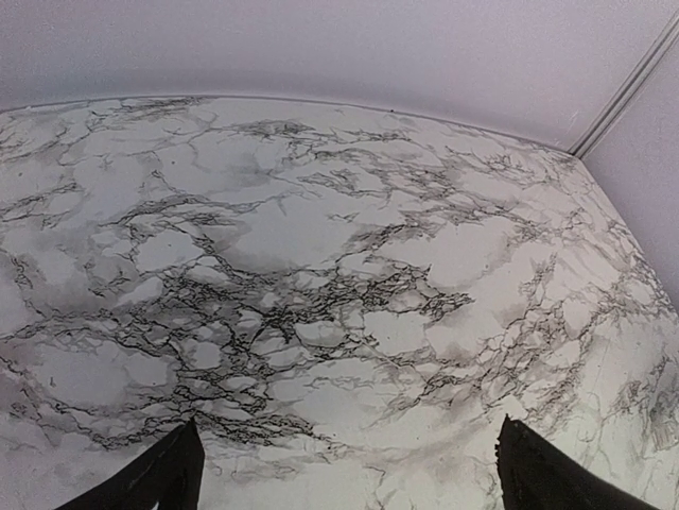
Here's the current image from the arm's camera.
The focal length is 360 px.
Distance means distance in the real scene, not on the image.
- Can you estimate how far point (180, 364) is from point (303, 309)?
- Somewhere around 10.7 cm.
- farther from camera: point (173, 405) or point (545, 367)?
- Farther: point (545, 367)
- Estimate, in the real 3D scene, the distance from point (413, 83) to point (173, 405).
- Somewhere around 53.7 cm.
